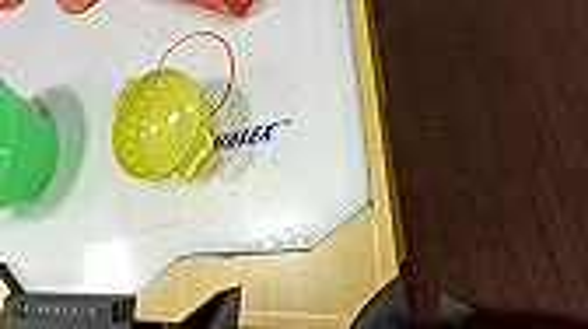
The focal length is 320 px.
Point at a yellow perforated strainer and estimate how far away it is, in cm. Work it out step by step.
Position in the image: (162, 124)
Opposite edges: (162, 68), (162, 176)
Apparent span = 176 − 68 = 108 px
Actual span ≈ 11.7 cm
Distance from the camera = focal length × actual span / apparent span = 320 × 11.7 / 108 = 34.7 cm
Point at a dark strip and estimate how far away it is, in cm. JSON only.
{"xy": [54, 309], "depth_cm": 36.8}
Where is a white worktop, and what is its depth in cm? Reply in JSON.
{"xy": [288, 78], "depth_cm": 32.6}
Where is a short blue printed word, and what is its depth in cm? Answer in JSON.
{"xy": [253, 134], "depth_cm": 33.1}
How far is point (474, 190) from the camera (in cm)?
88.6
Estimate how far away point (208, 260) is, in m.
0.307
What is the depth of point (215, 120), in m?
0.357
